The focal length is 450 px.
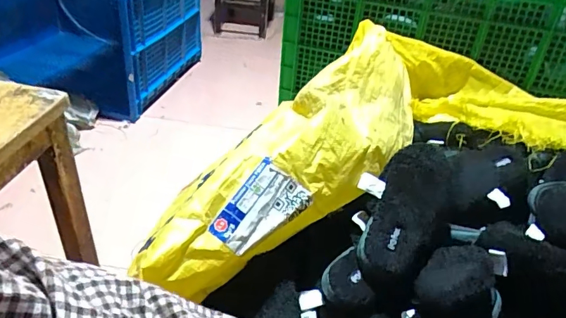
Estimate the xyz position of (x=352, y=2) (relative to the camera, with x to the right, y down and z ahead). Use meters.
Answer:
(0.171, -0.385, 1.111)

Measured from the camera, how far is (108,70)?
138.8cm

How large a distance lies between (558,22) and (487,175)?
43.8cm

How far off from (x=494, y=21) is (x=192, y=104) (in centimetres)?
97.4

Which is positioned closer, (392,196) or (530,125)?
(392,196)

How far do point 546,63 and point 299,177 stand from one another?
765 millimetres

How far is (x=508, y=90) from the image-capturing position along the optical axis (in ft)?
3.386

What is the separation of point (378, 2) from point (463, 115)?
0.362 m

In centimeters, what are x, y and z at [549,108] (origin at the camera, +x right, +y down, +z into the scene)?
(55.6, -10.6, 94.3)

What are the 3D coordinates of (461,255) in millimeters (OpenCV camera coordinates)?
(255, 138, 644)

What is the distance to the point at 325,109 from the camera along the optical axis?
68.8 centimetres

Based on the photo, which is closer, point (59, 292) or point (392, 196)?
point (59, 292)

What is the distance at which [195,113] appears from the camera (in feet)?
5.043

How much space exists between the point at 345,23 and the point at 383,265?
0.721 metres

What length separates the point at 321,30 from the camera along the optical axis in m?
1.194

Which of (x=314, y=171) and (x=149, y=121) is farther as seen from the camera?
(x=149, y=121)

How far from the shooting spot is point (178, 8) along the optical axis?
154.6 cm

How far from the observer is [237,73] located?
1.815 metres

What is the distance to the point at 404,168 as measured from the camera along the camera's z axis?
2.241ft

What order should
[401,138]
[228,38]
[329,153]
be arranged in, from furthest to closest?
[228,38], [401,138], [329,153]

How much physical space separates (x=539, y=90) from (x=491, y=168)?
0.412 meters

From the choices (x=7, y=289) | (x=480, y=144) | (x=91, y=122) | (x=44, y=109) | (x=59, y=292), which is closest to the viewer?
(x=7, y=289)

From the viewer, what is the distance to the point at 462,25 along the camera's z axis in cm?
104.7
